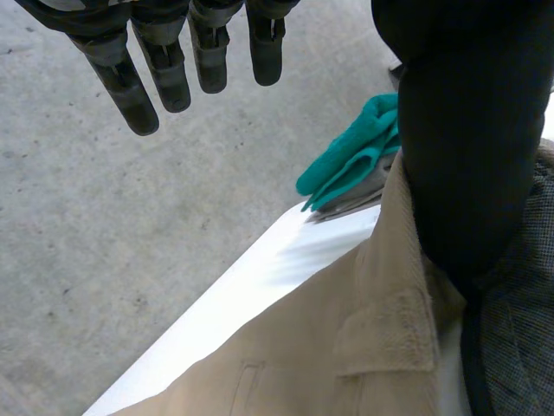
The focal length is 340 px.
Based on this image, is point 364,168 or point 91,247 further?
point 91,247

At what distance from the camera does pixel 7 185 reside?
0.54 metres

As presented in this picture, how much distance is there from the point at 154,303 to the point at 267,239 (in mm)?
265

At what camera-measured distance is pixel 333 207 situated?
574mm

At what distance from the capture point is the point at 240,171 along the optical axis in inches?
33.36

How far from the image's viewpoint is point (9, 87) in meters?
0.58

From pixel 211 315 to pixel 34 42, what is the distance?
0.60 m

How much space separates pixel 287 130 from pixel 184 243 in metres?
0.48

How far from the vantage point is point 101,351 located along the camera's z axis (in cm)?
56.3

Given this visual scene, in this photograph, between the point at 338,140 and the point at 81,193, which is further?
the point at 81,193

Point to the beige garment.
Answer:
(329,346)

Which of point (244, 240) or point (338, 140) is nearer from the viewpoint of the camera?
point (338, 140)

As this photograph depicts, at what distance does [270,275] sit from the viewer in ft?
1.75

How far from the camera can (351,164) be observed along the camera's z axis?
490 mm

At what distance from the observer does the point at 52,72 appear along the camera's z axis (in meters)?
0.63

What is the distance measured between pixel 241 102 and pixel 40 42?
446mm

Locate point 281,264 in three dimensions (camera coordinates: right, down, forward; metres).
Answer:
(0.006, 0.086, 0.548)

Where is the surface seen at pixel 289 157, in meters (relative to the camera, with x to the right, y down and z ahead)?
(0.033, -0.153, 0.972)
